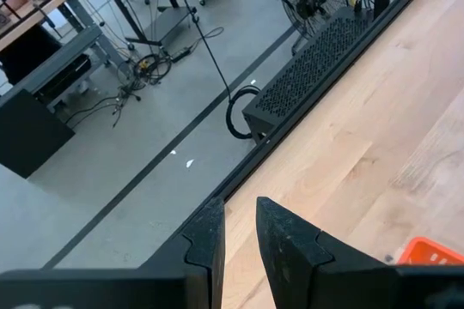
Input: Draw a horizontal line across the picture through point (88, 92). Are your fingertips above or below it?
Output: The fingertips appear below point (88, 92) in the picture.
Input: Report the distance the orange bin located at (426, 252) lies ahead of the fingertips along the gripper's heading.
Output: Around 112 millimetres forward.
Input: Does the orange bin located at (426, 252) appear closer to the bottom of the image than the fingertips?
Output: Yes.
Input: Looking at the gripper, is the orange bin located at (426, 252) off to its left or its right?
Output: Right, no doubt.
